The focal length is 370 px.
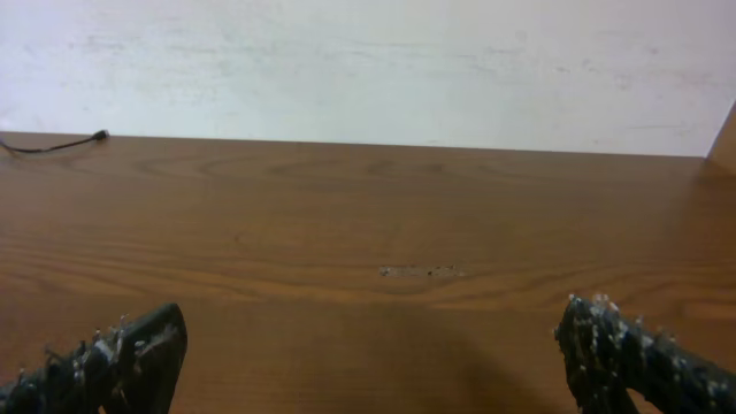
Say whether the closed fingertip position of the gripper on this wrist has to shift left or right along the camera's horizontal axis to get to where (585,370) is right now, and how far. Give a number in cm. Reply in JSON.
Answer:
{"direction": "right", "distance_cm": 5.1}

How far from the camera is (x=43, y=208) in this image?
43.4 cm

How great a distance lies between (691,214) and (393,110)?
41.5cm

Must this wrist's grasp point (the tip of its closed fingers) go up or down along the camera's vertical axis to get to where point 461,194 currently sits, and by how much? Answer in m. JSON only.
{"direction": "up", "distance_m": 0.048}

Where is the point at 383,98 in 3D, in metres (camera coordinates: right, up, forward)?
(0.029, 0.165, 0.579)

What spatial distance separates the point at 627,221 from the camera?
0.444 meters

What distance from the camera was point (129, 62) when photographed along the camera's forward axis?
0.563 meters

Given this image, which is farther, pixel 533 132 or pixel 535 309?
pixel 533 132

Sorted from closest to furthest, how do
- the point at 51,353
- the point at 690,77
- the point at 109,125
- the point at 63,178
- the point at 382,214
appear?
the point at 51,353 < the point at 382,214 < the point at 63,178 < the point at 690,77 < the point at 109,125

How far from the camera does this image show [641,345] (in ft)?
0.235

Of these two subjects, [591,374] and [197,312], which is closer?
[591,374]

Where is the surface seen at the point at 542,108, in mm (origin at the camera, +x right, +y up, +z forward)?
(278, 150, 580)

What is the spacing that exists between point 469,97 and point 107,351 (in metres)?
0.580

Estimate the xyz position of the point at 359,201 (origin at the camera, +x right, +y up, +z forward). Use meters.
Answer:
(-0.006, 0.004, 0.467)

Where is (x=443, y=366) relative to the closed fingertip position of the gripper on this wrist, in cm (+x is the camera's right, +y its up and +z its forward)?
(5.8, -8.4, 17.9)

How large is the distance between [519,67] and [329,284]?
0.434 metres

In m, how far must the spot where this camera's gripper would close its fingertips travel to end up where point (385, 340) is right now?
0.210

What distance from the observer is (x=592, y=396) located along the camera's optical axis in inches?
3.28

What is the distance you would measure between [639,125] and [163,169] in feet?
2.395

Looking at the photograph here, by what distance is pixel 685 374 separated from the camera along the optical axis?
63 mm

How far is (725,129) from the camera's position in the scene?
1.885ft

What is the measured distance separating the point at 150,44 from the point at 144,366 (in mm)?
608

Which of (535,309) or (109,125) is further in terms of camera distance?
(109,125)

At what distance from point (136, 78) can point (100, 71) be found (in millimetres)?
55

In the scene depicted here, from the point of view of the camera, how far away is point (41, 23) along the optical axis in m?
0.539

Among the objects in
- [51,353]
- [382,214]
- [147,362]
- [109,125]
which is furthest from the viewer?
[109,125]

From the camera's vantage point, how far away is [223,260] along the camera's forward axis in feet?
1.203
